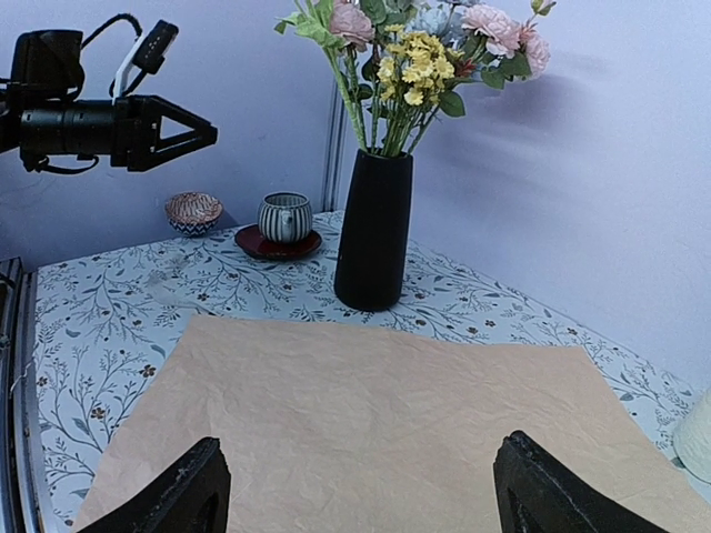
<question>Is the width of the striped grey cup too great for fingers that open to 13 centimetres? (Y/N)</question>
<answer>N.</answer>
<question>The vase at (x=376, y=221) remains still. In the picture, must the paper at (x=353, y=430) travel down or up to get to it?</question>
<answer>Up.</answer>
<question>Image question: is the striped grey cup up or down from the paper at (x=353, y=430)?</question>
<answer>Up.</answer>
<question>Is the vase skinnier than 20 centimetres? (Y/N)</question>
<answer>Y.</answer>
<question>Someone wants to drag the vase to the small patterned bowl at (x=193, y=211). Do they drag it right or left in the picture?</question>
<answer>Left.</answer>
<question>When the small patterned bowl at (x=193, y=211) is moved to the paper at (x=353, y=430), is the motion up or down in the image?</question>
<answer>Down.</answer>
